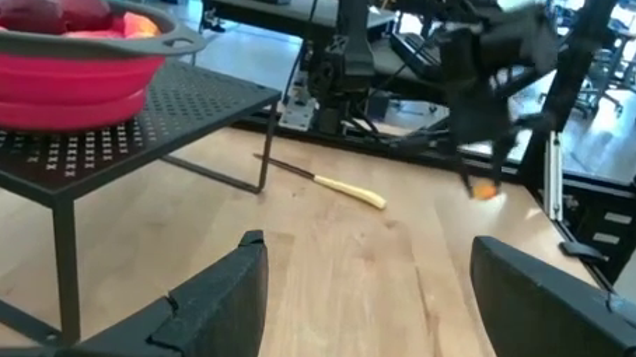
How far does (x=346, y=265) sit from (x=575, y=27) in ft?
1.676

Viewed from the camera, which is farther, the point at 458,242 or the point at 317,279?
the point at 458,242

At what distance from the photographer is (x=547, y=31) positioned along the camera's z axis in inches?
19.06

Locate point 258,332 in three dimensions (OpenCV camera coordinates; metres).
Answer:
(-0.012, 0.032, 0.095)

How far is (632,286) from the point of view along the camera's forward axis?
2.096 m

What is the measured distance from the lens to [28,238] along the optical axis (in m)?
0.429

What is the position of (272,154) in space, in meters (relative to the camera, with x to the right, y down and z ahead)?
(-0.070, -0.037, 0.700)

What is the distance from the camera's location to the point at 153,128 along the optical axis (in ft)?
1.237

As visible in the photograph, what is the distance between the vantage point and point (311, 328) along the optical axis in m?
0.395

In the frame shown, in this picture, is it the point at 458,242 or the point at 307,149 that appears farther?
the point at 307,149

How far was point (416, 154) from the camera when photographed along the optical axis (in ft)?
2.543

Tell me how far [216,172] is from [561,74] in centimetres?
54.5

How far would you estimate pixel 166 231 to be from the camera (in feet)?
1.575

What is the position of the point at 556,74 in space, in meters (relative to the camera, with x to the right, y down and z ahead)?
(0.376, -0.163, 0.702)

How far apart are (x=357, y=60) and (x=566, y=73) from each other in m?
0.325

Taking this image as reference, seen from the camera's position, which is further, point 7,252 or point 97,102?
point 7,252

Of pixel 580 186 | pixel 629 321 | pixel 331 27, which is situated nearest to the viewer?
pixel 629 321

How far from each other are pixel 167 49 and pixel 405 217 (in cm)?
39.3

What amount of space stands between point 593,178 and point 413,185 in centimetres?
37.6

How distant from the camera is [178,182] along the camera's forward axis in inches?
22.60

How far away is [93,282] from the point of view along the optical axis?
397mm

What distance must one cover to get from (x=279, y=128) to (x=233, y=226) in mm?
293

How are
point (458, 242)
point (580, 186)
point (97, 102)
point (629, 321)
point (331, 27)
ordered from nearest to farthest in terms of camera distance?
point (629, 321) → point (97, 102) → point (458, 242) → point (580, 186) → point (331, 27)
